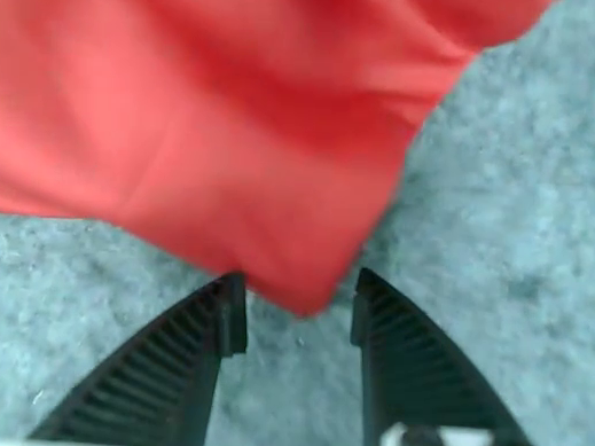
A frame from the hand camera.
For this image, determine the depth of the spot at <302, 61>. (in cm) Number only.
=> 12.7
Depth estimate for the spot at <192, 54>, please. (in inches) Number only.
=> 4.8
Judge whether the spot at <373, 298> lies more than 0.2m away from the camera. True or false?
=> false
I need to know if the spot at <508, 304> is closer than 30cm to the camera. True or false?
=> true
